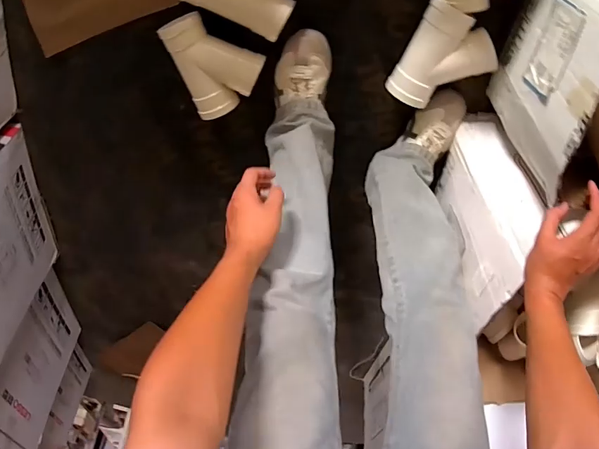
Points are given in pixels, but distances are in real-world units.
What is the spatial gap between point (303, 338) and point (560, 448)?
12.03 inches

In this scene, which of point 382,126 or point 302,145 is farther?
point 382,126

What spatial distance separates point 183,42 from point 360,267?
29.76 inches

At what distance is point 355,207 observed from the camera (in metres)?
1.04

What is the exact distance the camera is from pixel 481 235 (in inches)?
24.40

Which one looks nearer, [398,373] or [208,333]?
[208,333]

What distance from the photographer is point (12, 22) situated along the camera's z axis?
27.84 inches

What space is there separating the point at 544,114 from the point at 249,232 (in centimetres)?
40.5

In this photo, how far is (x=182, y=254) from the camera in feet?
4.07

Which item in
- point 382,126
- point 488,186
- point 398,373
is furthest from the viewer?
point 382,126

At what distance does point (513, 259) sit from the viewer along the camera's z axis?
532 millimetres

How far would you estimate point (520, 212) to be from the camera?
1.859ft

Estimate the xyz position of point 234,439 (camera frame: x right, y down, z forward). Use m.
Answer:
(-0.077, 0.255, 0.461)

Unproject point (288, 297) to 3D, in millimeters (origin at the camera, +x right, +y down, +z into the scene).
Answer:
(-14, 88, 515)

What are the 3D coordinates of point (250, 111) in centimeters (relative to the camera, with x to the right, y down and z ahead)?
(-10.0, -22.8, 84.8)

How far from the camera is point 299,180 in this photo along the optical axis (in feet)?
2.18

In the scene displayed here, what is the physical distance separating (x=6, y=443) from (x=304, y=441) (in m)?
1.03

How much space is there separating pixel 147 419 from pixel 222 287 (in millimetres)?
177

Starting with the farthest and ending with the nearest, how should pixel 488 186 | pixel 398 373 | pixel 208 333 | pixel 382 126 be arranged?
pixel 382 126 > pixel 488 186 > pixel 398 373 > pixel 208 333

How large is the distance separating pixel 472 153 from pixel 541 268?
0.31 m

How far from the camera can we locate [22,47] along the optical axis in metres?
0.74

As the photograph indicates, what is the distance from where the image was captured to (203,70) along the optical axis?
711mm
